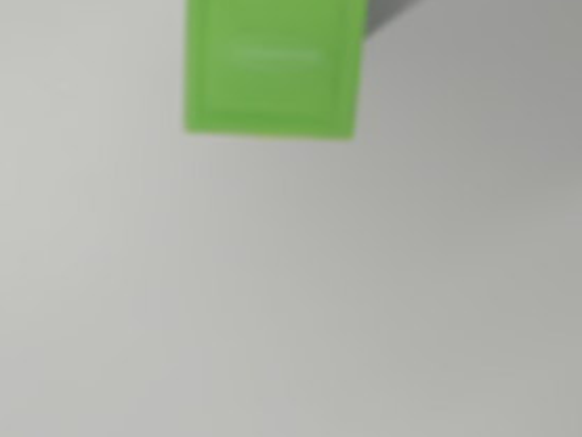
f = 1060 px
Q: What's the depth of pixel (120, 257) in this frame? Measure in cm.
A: 45.9 cm
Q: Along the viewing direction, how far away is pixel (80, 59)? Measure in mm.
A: 428 mm
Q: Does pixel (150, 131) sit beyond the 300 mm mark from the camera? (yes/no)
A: yes
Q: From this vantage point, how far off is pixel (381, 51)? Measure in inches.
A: 16.9 in
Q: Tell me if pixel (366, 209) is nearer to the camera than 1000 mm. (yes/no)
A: yes
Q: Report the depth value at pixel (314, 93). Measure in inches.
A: 12.8 in
